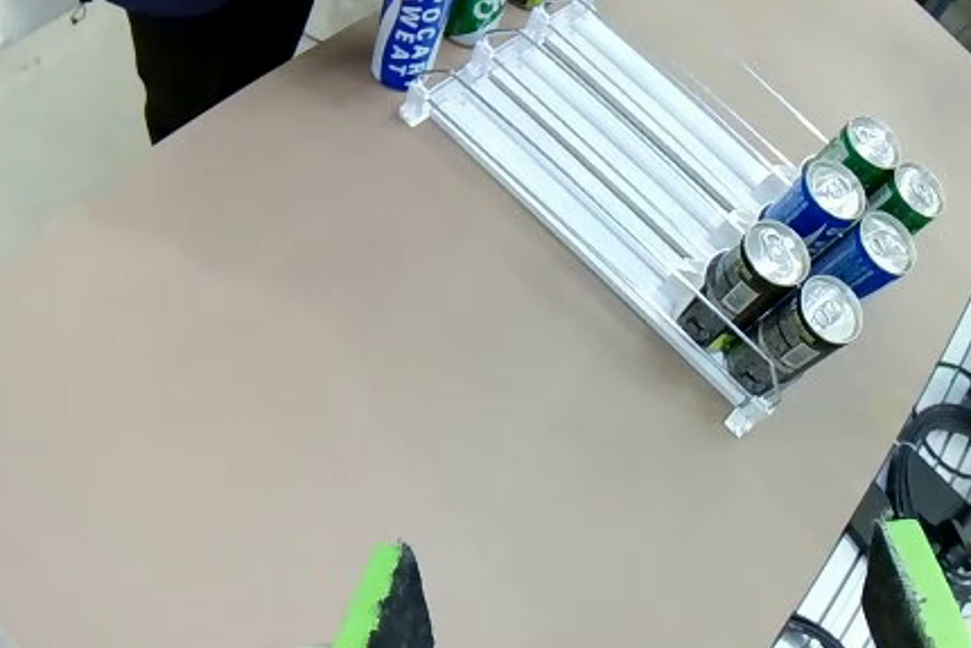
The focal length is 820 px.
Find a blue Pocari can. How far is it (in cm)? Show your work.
Position in the image: (823, 204)
Opposite edges: (794, 183), (845, 227)
Size in the image = sqrt((845 - 794)^2 + (227 - 183)^2) = 67 px
True size: about 4.9 cm
Depth = focal length * true size / size in the image = 820 * 4.9 / 67 = 60.0 cm
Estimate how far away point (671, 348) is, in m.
0.641
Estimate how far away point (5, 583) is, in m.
0.411
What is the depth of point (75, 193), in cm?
142.6
